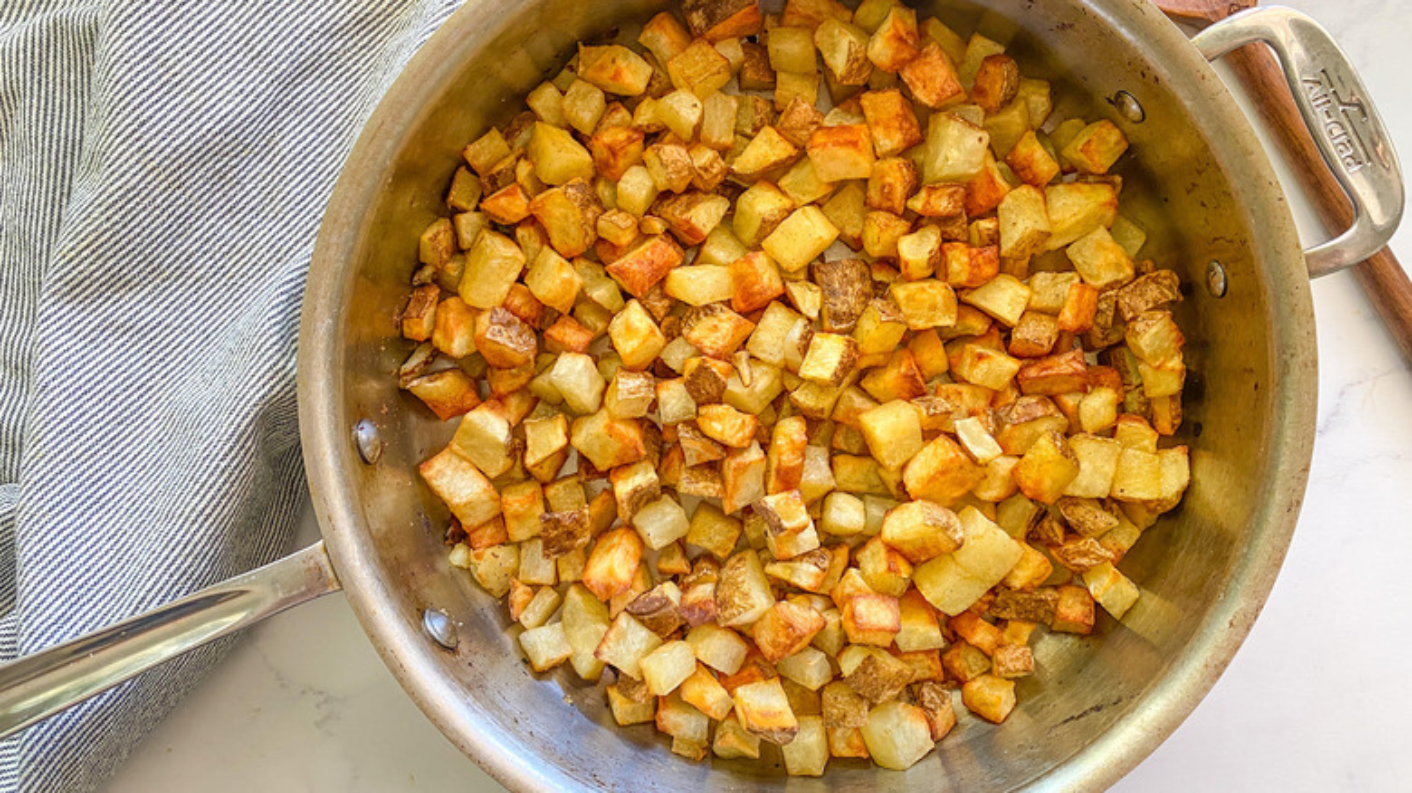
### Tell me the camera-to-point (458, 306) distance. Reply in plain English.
Roughly 19.4 inches.

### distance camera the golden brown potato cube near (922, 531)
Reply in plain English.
The golden brown potato cube near (922, 531) sits about 18.5 inches away.

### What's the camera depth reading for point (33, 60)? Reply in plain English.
I'd estimate 20.1 inches.

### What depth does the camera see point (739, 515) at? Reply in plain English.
Approximately 19.7 inches.

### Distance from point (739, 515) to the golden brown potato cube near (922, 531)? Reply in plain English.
2.6 inches or so.

